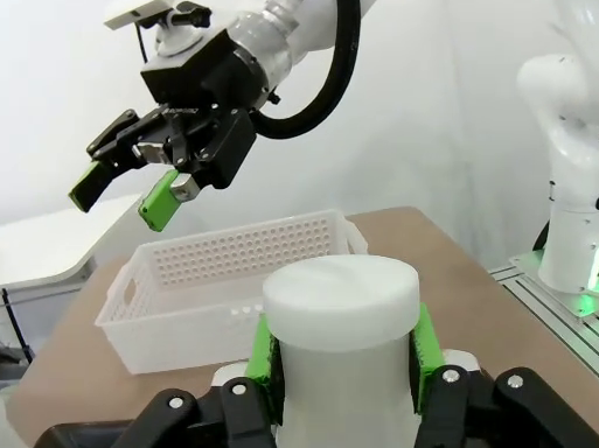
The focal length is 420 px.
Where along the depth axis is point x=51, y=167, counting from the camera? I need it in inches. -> 51.2 inches.
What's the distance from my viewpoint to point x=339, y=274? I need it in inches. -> 5.4 inches.
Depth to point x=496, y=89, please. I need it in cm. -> 138.4 centimeters.
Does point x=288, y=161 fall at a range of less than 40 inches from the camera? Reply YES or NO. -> NO.
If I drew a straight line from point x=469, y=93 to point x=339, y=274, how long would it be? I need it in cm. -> 149.7 centimeters.
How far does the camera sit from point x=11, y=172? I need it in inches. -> 51.0 inches.
